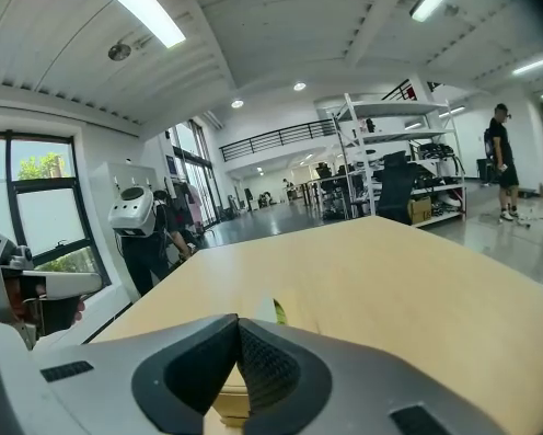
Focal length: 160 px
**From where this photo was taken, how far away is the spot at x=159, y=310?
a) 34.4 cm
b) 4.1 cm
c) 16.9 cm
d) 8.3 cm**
a) 34.4 cm

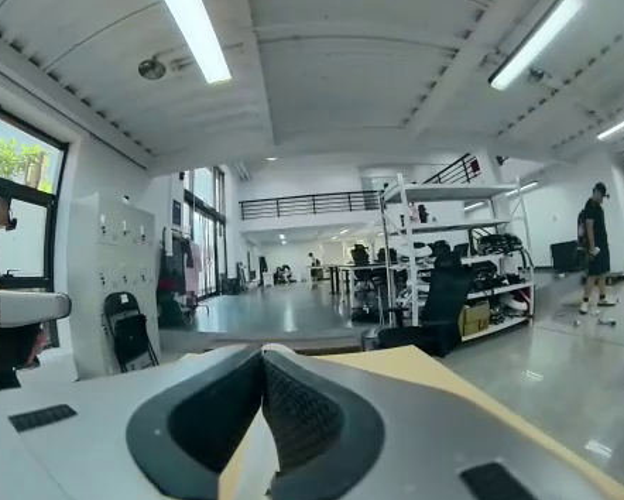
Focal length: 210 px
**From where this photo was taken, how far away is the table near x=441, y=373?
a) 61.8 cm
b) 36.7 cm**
a) 61.8 cm

